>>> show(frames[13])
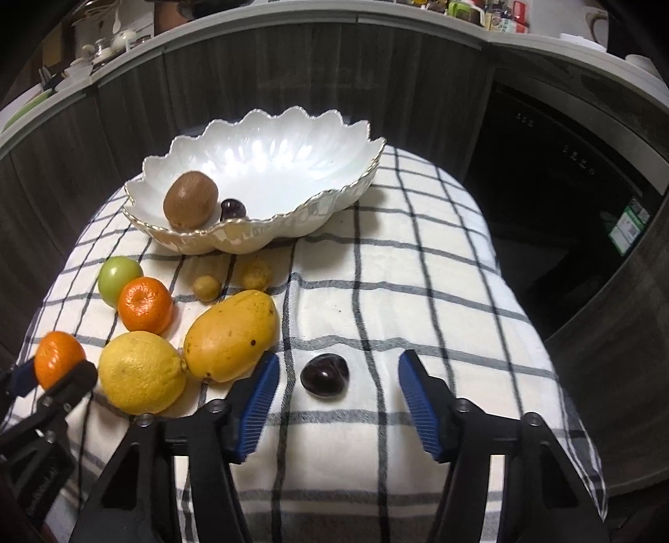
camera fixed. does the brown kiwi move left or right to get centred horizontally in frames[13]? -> Right.
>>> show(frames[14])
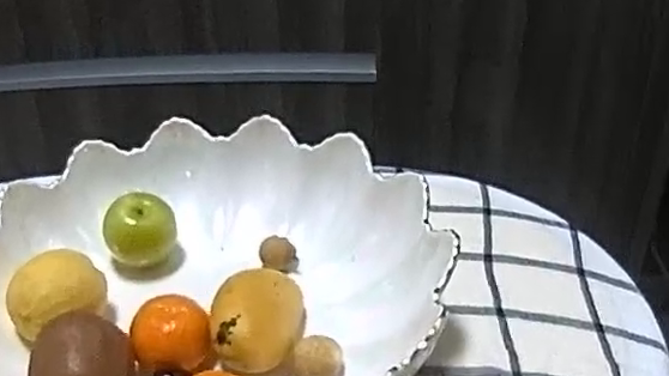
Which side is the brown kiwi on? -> Left.
